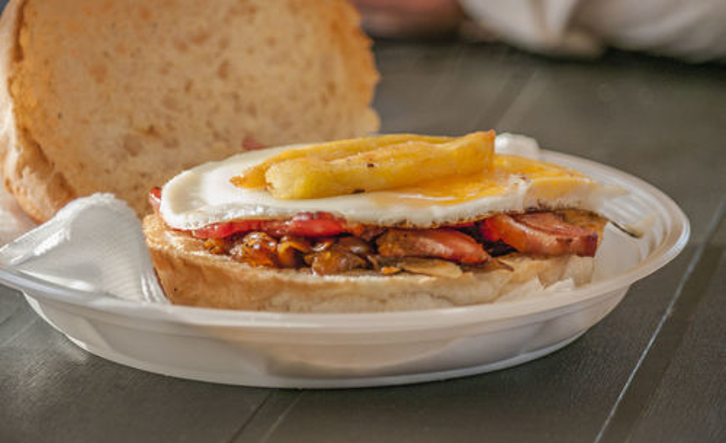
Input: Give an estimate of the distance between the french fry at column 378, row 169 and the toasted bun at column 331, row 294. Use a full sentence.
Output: The real-world distance between the french fry at column 378, row 169 and the toasted bun at column 331, row 294 is approximately 3.7 centimeters.
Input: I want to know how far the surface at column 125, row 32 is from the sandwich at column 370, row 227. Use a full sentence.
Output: The actual distance between the surface at column 125, row 32 and the sandwich at column 370, row 227 is close to 16.6 centimeters.
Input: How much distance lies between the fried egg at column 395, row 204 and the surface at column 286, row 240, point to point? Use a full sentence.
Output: The distance separating the fried egg at column 395, row 204 and the surface at column 286, row 240 is roughly 3.0 centimeters.
